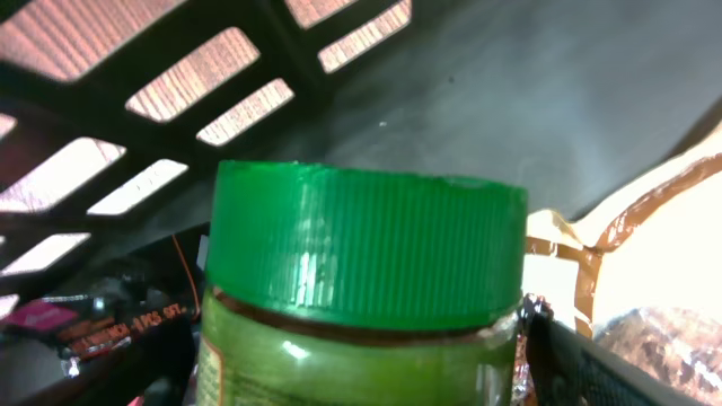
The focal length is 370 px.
If the gripper were to line up with the brown-and-white snack packet at [643, 259], would it shift left or right? Use a full sentence.
Relative to my fingers, the brown-and-white snack packet at [643, 259] is on my right.
How do I reposition the tool tip sideways and up or down so it's aimed at the ribbed green lid at [367, 254]? Measure in cm. Use a full sentence.
Along its own axes, the gripper should go toward the ribbed green lid at [367, 254] by 0.2 centimeters right and 3.8 centimeters up.
If you want to line up with the dark wrapper at [124, 327], is it a left or a right move? Use a full sentence.
To reach the dark wrapper at [124, 327], the hand has to go left.
How far must the end effector move forward until its tips are level with the brown-and-white snack packet at [643, 259]? Measure in cm. Use a full sentence.
The approach depth from the fingertips to the brown-and-white snack packet at [643, 259] is about 0.7 centimeters.
How deep is the dark wrapper at [124, 327] relative to the fingertips, in the gripper's pointing direction? Measure in cm. Use a full sentence.
Counting only the direction the gripper points, the dark wrapper at [124, 327] is ahead of the jaw tips by 1.8 centimeters.
The gripper needs to line up with the jar at [351, 361]; what side-to-side move does that take? Measure in cm. Use a full sentence.
In the left-right direction, the jar at [351, 361] is displaced from the claw by 0.1 centimeters left.
